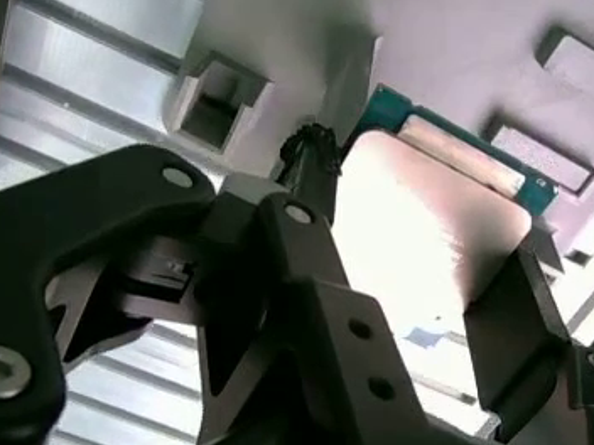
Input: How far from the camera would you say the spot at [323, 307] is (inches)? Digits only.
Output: 3.5
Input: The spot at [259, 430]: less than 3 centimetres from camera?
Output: no
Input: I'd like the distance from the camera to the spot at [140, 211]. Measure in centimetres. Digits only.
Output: 10.0
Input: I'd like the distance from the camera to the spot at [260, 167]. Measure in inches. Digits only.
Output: 13.6
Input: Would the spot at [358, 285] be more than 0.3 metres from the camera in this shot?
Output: no
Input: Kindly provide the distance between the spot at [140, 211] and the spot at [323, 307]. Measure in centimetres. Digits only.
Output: 3.1
